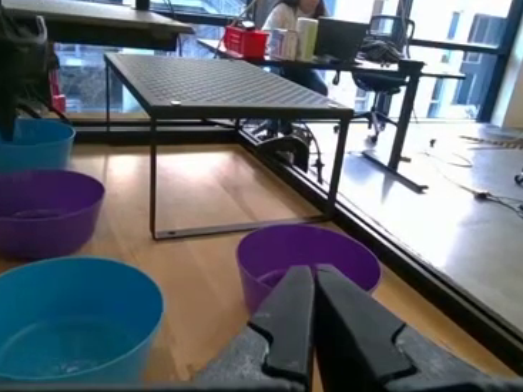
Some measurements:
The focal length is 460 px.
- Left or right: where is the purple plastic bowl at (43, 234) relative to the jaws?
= left
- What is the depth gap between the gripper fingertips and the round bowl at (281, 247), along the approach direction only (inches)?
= 11.3
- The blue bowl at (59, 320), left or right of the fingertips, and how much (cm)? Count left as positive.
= 16.1
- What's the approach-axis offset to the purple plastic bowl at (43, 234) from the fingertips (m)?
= 0.265
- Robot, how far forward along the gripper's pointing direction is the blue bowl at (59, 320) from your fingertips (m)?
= 0.181
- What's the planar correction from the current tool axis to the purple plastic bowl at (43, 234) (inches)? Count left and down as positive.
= (8.1, 4.2)
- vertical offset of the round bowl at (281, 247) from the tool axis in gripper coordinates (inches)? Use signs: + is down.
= 5.0
